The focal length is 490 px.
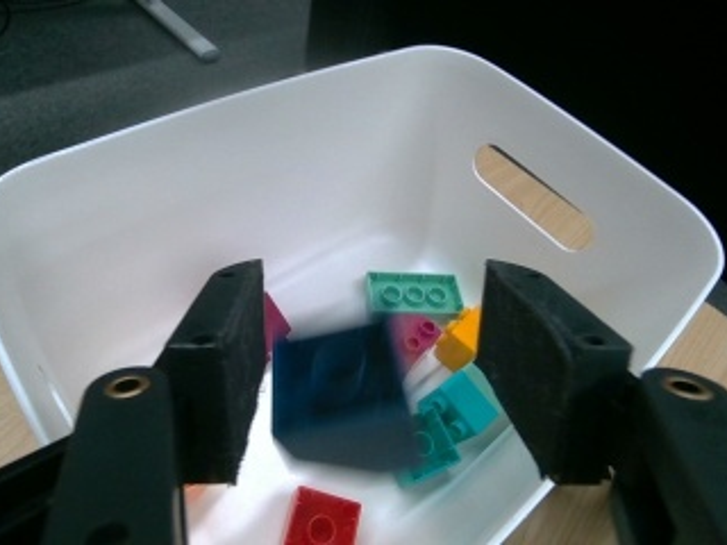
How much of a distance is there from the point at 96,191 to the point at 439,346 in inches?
8.38

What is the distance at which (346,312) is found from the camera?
0.326 meters

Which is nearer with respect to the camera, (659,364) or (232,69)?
(659,364)

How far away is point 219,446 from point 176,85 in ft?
5.399

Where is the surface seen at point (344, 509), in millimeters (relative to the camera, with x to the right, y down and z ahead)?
(-9, 111, 230)

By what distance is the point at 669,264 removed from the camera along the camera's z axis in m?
0.238

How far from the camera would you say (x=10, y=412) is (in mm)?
244

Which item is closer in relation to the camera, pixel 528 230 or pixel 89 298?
pixel 89 298

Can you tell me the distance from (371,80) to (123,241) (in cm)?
15.0

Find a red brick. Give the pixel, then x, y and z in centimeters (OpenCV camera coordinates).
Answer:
(323,516), at (-1.9, 11.3, 22.6)

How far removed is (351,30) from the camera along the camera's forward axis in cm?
115.4

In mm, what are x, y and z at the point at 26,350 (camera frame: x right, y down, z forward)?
(-112, 26, 154)

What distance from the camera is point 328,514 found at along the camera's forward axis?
228 millimetres

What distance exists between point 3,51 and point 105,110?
16.18 inches

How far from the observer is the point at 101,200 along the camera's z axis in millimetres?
188

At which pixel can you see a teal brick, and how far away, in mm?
[457,412], 268 mm

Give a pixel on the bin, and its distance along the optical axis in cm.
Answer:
(219, 171), 22.7 cm

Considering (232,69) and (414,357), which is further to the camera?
(232,69)

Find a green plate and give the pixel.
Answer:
(416, 294)

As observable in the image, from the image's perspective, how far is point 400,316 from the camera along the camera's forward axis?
0.316 metres

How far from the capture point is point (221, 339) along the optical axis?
0.070 metres

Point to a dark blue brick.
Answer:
[344,398]
